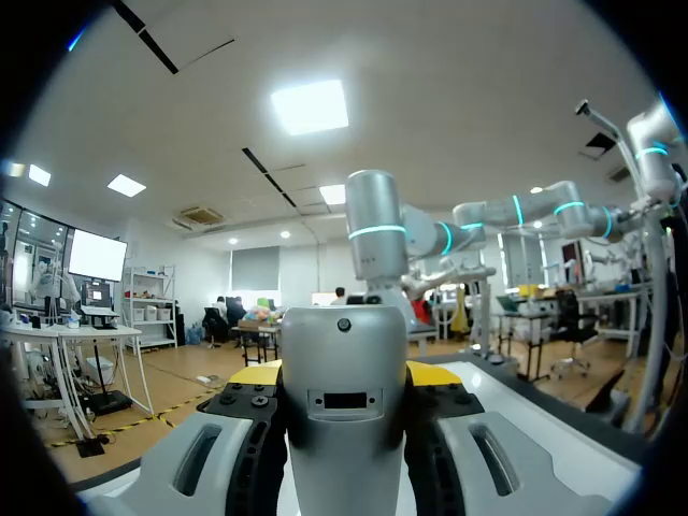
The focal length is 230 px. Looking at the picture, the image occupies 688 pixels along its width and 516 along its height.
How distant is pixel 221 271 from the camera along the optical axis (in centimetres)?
540.2

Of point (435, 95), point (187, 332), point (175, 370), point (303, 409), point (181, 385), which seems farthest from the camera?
point (187, 332)

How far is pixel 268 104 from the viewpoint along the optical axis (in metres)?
1.55

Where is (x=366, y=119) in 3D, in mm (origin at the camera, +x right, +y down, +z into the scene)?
(162, -1425, 1885)

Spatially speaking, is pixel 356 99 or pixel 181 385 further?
pixel 181 385

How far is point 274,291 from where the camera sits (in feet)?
16.45

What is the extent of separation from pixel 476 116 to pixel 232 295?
579.2cm

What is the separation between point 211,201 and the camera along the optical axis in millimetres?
3143

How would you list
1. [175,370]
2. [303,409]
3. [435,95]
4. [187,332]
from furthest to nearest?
[187,332]
[175,370]
[435,95]
[303,409]

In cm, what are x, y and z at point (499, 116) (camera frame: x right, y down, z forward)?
(153.6, -153.5, 157.3)

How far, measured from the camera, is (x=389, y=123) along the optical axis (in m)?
1.93

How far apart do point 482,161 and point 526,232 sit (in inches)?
101.83

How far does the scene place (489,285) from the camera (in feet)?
6.72

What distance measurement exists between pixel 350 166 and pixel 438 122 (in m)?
1.25

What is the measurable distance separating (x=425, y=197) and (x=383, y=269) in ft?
12.01

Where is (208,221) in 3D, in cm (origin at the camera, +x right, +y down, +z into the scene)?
(-284.4, -89.1, 389.3)

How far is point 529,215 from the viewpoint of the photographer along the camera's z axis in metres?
0.58

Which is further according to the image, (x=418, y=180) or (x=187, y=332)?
(x=187, y=332)

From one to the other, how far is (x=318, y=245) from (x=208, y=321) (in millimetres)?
3123

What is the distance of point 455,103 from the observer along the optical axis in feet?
5.10

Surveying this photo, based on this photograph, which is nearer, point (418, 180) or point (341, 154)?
point (341, 154)

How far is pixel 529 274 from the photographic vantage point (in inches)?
146.92

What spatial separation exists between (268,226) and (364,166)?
2.44 m
